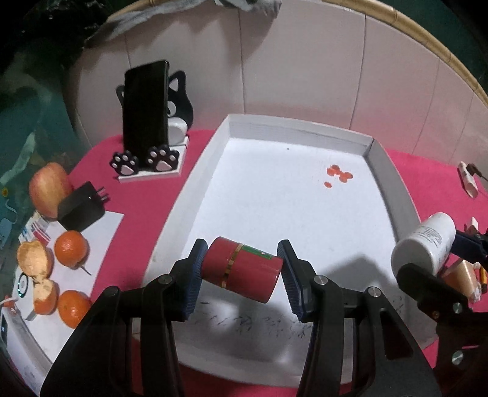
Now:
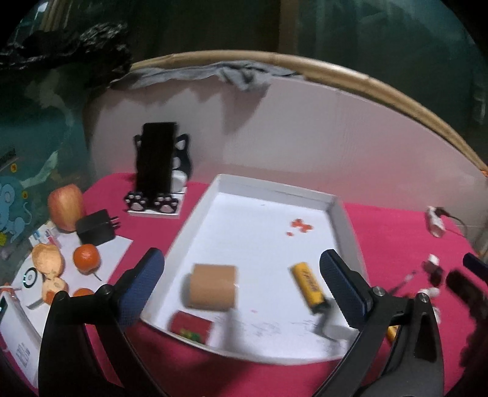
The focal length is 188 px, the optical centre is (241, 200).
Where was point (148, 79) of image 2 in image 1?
[126, 24]
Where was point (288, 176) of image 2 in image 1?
[314, 114]
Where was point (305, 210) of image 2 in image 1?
[341, 155]
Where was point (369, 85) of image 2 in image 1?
[395, 17]
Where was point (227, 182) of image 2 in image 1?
[239, 123]
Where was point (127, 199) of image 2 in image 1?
[114, 163]
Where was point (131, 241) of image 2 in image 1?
[122, 216]
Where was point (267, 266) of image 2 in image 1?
[306, 230]
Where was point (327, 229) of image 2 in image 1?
[370, 178]
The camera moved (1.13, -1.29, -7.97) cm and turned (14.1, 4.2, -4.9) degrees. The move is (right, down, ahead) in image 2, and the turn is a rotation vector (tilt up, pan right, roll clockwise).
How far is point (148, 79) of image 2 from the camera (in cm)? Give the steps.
Same point in image 1: (126, 24)
Lens distortion: too large to triangulate
Depth by eye: about 29.1 cm
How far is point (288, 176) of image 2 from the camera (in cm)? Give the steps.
Same point in image 1: (314, 114)
Lens distortion: too large to triangulate
Depth by eye: about 39.6 cm
